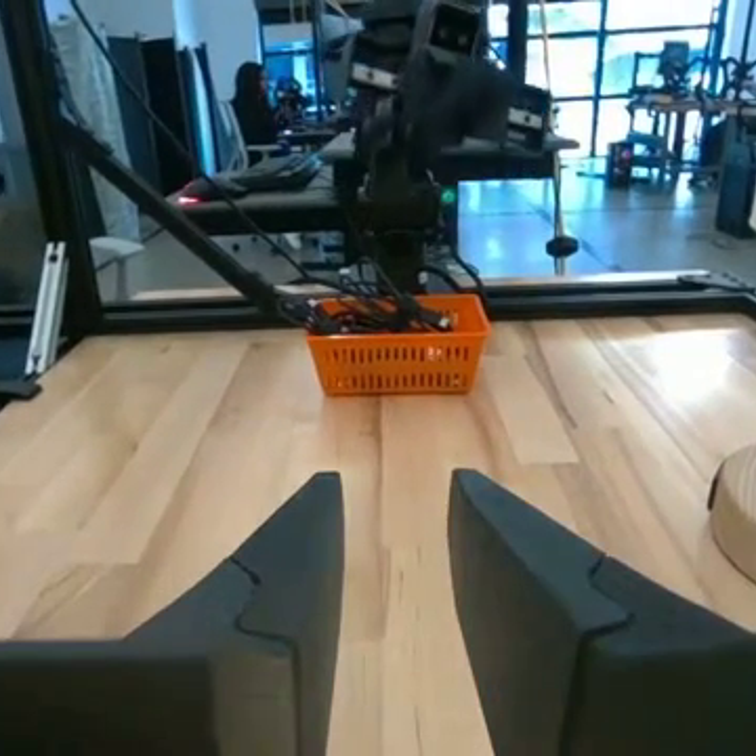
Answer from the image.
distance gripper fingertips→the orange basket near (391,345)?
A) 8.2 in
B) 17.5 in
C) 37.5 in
B) 17.5 in
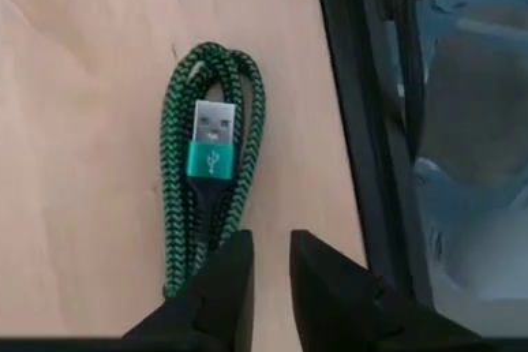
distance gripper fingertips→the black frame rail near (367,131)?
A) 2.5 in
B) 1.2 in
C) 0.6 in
A) 2.5 in
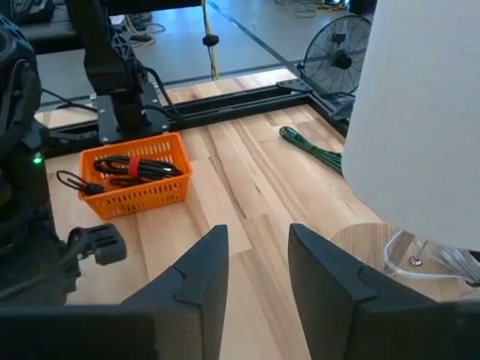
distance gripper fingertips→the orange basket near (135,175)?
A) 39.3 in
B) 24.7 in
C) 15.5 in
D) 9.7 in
C) 15.5 in
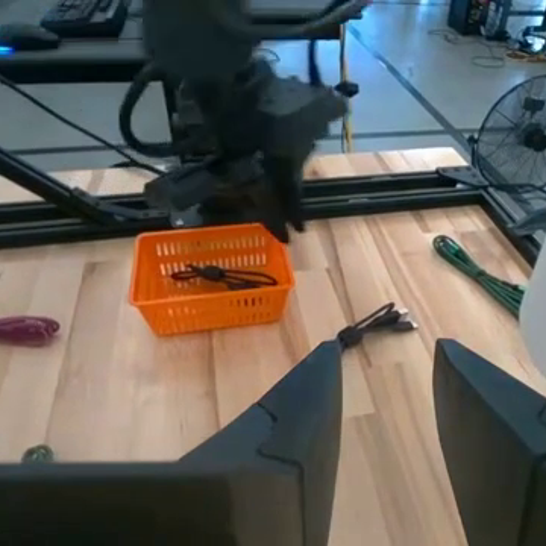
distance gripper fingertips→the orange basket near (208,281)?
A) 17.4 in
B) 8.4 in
A) 17.4 in
